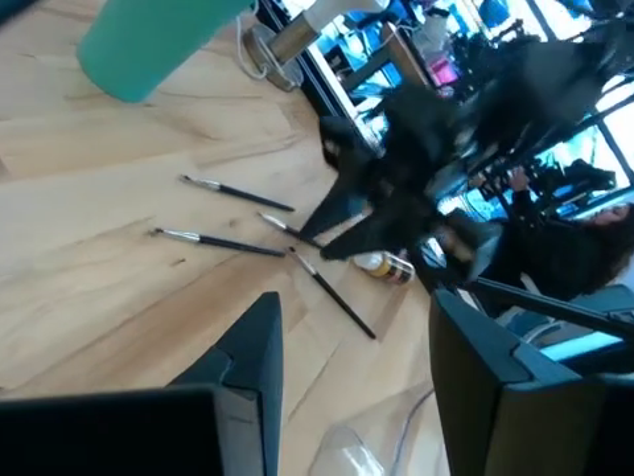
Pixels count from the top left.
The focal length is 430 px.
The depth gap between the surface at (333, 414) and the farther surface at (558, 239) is 163.8 centimetres.
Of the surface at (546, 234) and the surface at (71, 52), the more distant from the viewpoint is the surface at (546, 234).
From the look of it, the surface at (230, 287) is 32.8 centimetres from the camera.
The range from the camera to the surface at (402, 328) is 52.9 centimetres.
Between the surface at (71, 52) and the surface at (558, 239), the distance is 213.1 centimetres.
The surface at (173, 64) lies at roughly 31.7 centimetres from the camera.
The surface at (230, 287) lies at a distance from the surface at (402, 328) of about 27.5 centimetres.
